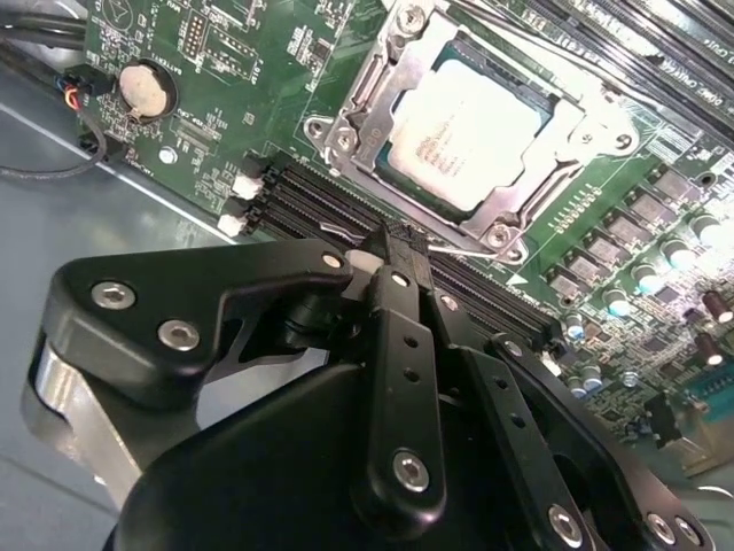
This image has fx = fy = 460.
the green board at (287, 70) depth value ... 0.166 meters
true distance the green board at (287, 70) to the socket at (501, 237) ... 0.102 meters
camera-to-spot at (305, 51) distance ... 0.161 meters
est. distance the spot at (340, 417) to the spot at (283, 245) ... 0.046 meters
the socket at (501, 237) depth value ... 0.178 meters
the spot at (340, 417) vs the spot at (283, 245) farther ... the spot at (283, 245)
